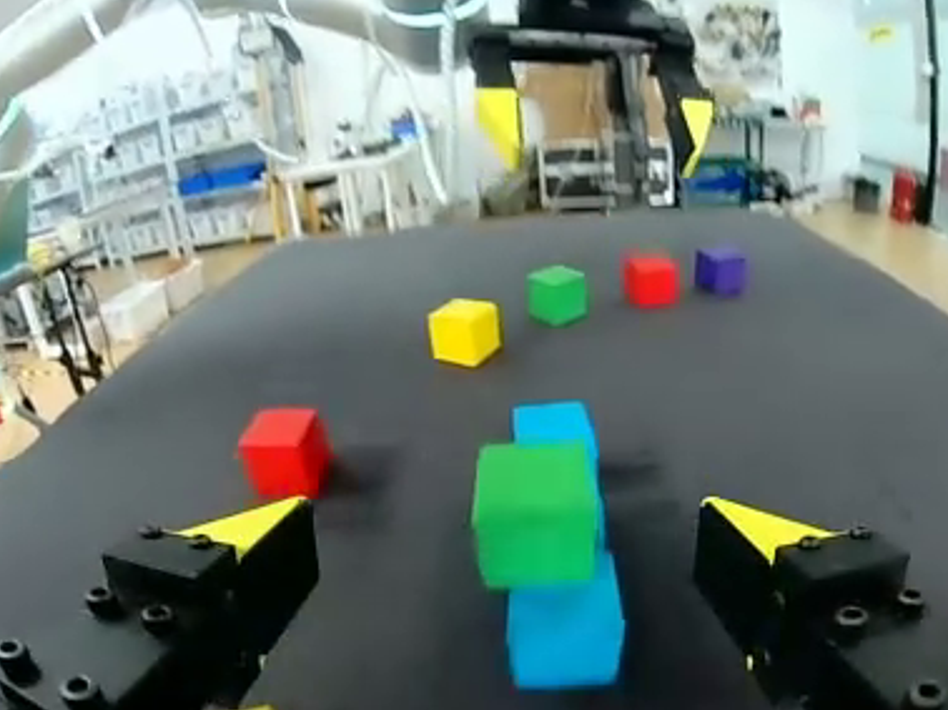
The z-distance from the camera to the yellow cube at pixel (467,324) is 12.2 inches.
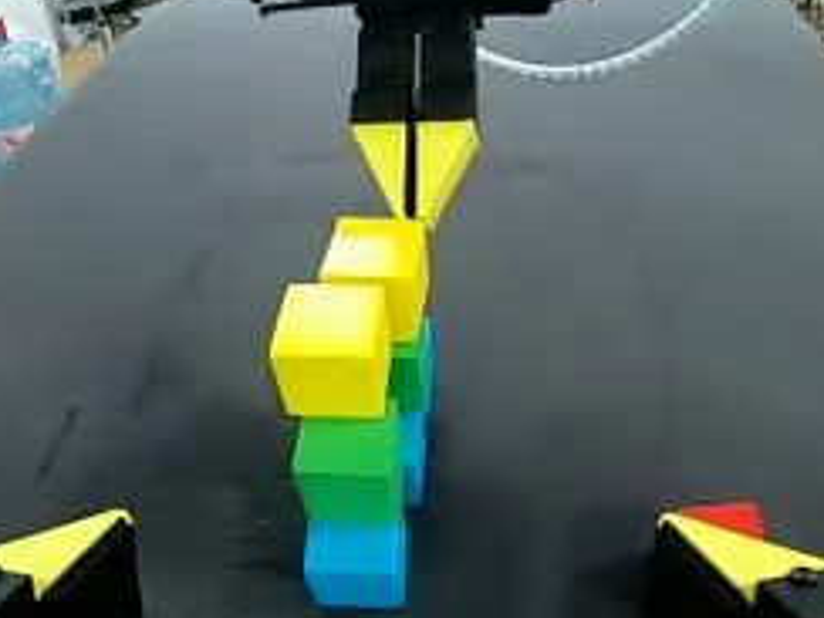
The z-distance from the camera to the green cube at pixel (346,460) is 8.2 inches.
